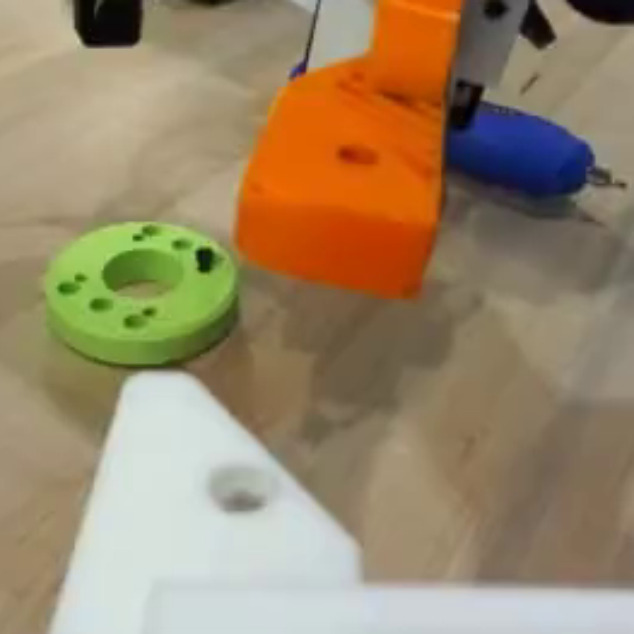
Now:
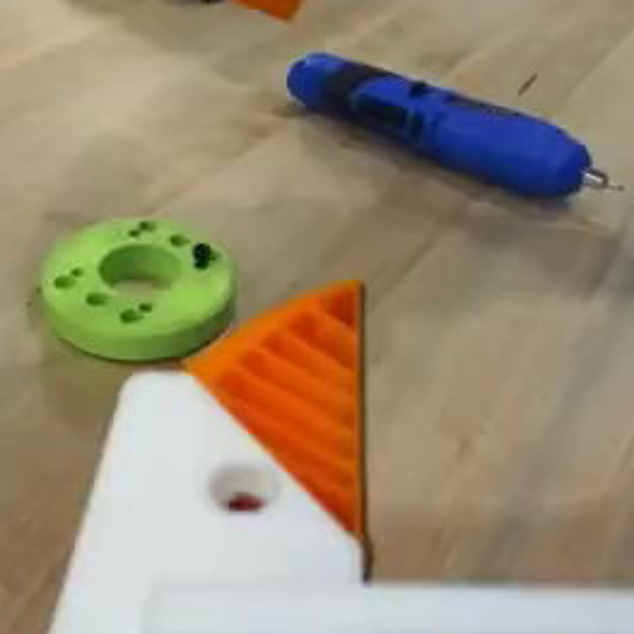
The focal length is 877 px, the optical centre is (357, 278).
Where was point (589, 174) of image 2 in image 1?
[592, 173]
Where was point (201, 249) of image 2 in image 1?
[204, 252]
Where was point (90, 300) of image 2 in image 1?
[93, 305]
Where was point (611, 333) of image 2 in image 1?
[615, 332]
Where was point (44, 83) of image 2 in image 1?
[47, 89]
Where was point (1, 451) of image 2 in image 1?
[6, 457]
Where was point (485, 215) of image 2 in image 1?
[488, 215]
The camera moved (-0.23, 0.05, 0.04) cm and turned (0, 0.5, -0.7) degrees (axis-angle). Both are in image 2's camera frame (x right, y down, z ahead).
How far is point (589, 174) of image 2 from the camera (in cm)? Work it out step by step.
Match in image 1: (592, 173)
Lens distortion: small
Corrected for the turn = (592, 173) rotated by (0, -0.5, 0.7) degrees = (585, 176)
Shift in x = 585 - 589 = -4 px, too small to triangulate
Depth ≈ 55.1 cm
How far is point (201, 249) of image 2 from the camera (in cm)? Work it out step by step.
Match in image 1: (204, 252)
Lens distortion: small
Corrected for the turn = (204, 252) rotated by (0, -0.5, 0.7) degrees = (196, 250)
Shift in x = 196 - 201 = -5 px, too small to triangulate
Depth ≈ 42.9 cm
